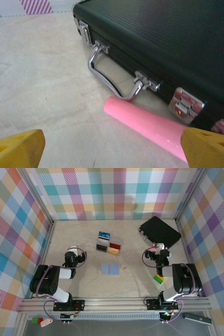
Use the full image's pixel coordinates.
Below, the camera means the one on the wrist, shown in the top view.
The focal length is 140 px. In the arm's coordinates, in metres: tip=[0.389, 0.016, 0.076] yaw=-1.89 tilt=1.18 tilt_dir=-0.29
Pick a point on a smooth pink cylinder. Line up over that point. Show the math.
Smooth pink cylinder: pixel (140, 120)
Spot straight below the gripper: (117, 159)
Error right in the image ≈ 0.025 m
Error up in the image ≈ 0.029 m
Image right, in the arm's axes = (cos(yaw), sin(yaw)) = (cos(-1.89), sin(-1.89)) = (-0.314, -0.949)
Image up, in the arm's axes = (-sin(yaw), cos(yaw)) = (0.949, -0.314)
Move = error right · image right + error up · image up = 0.025 · (-0.314, -0.949) + 0.029 · (0.949, -0.314) = (0.020, -0.033) m
Target = tip + move = (0.389, 0.016) + (0.020, -0.033) = (0.409, -0.017) m
Distance to move = √(0.020² + (-0.033)²) = 0.039 m
Lined up to begin with (within 0.02 m)? 0.039 ≥ 0.02, so no
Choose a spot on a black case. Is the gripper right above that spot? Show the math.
Black case: pixel (157, 35)
Spot straight below the gripper: (117, 159)
Error right in the image ≈ 0.055 m
Error up in the image ≈ 0.115 m
Image right, in the arm's axes = (cos(yaw), sin(yaw)) = (cos(-1.89), sin(-1.89)) = (-0.314, -0.949)
Image up, in the arm's axes = (-sin(yaw), cos(yaw)) = (0.949, -0.314)
Move = error right · image right + error up · image up = 0.055 · (-0.314, -0.949) + 0.115 · (0.949, -0.314) = (0.092, -0.088) m
Target = tip + move = (0.389, 0.016) + (0.092, -0.088) = (0.481, -0.072) m
Distance to move = √(0.092² + (-0.088)²) = 0.127 m
Lined up (within 0.02 m)? 0.127 ≥ 0.02, so no
